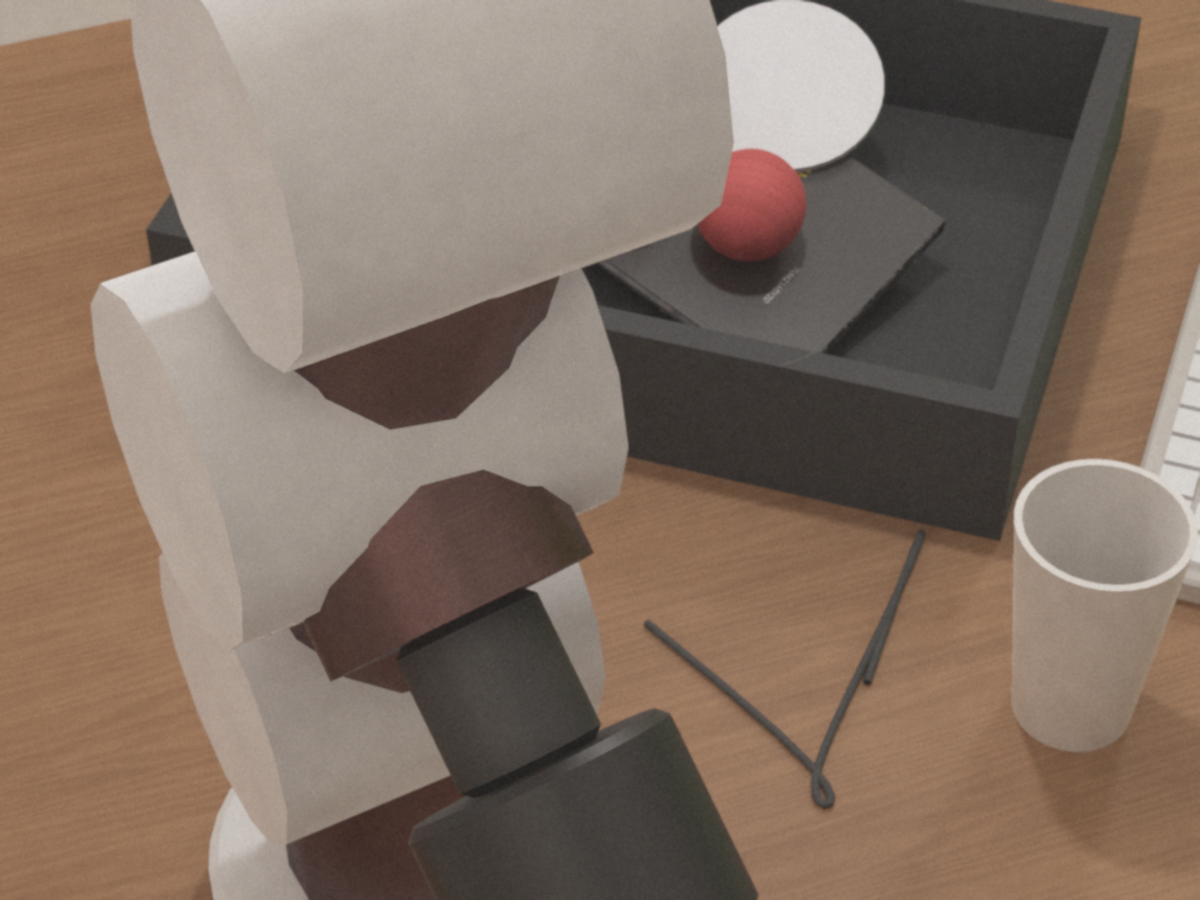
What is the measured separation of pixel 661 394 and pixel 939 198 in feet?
0.776

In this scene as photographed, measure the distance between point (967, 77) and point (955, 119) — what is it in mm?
27

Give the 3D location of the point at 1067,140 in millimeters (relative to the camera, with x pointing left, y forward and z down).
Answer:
(-239, 1361, -158)

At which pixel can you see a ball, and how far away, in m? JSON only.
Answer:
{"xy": [756, 207], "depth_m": 1.210}

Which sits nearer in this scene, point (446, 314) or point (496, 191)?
point (496, 191)

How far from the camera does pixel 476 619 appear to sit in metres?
0.745

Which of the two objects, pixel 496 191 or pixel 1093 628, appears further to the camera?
pixel 1093 628

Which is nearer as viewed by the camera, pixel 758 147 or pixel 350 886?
pixel 350 886

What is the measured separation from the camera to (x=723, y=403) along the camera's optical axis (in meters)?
1.161

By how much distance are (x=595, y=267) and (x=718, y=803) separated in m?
0.328

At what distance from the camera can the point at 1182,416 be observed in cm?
119.6

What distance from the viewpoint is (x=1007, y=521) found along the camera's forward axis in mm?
1174

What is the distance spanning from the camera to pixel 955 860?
1.043m

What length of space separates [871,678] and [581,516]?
0.155 metres

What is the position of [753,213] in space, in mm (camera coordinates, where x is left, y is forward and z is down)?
(-70, 1210, -108)

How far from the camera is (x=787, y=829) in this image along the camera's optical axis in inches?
41.50

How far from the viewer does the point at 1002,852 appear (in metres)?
1.046

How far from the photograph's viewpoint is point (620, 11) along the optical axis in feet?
2.125
